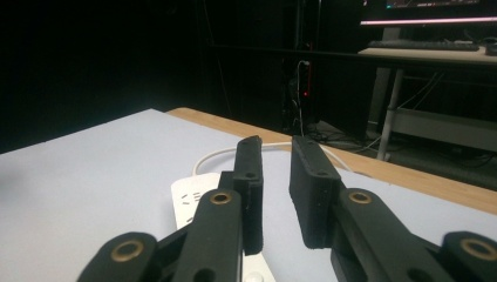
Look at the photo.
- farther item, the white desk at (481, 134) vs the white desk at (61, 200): The white desk at (481, 134).
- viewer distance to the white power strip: 0.313 metres.
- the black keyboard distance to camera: 1.266 metres.
